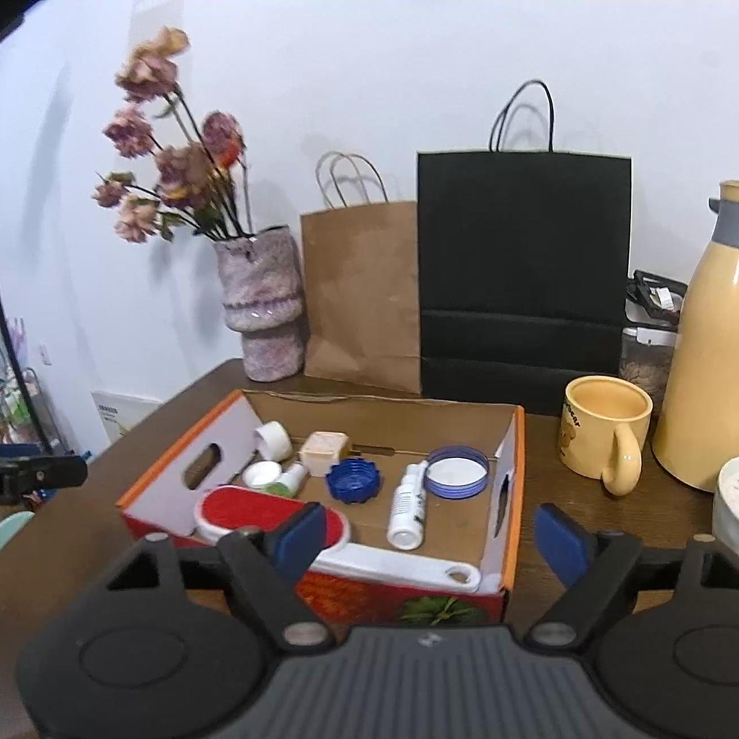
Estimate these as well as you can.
Since the cardboard box at column 513, row 484 won't move, the ridged blue cap at column 353, row 481 must go to the right in the image to meet it.
the location of the white spray bottle at column 407, row 505 relative to the cardboard box at column 513, row 484, in camera left/right, up/down, forward/back: 84 millimeters left, 26 millimeters down and 43 millimeters forward
